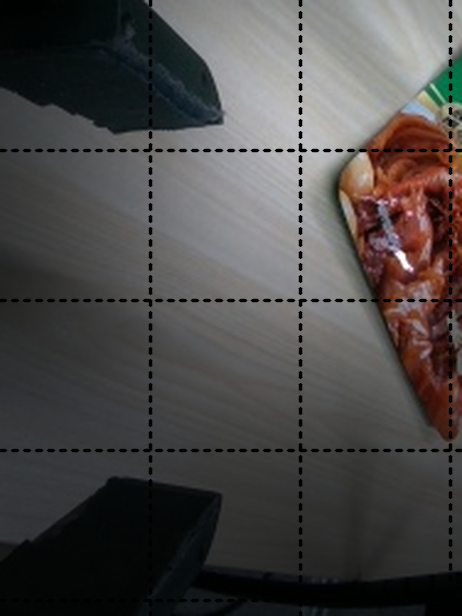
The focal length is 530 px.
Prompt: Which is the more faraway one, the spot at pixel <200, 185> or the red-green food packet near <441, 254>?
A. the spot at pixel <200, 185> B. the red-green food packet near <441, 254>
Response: B. the red-green food packet near <441, 254>

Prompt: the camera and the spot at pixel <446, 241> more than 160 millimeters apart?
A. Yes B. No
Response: A. Yes

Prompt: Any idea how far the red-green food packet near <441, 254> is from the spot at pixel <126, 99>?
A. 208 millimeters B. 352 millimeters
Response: A. 208 millimeters

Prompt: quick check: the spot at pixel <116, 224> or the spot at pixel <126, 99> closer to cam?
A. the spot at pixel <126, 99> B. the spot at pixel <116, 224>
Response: A. the spot at pixel <126, 99>

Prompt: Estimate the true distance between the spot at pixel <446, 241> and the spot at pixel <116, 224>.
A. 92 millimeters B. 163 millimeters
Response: B. 163 millimeters

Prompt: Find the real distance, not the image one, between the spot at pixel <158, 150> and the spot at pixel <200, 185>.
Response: 20 millimeters

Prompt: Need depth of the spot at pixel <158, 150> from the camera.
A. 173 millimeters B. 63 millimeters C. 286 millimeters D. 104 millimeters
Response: A. 173 millimeters

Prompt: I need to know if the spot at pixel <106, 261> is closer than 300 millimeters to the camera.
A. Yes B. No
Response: A. Yes

